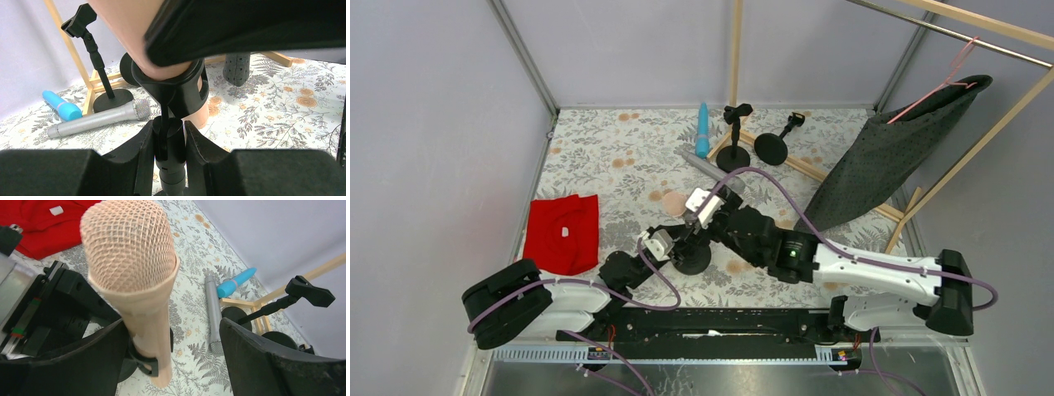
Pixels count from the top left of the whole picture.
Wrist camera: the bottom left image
Looking down from my wrist, is the pink microphone at (130,269) off to my left?
a: No
b: Yes

b

